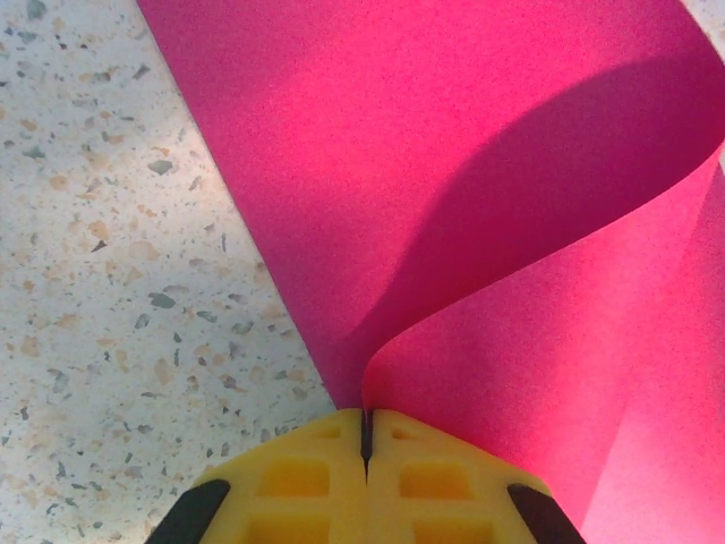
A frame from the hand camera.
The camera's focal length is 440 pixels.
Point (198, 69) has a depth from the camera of 8.3 cm.
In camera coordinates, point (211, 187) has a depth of 8.6 cm.
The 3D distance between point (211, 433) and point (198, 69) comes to 7.3 cm.
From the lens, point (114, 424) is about 9.1 cm away.
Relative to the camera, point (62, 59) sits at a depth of 8.2 cm.
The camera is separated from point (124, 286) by 8.8 cm.
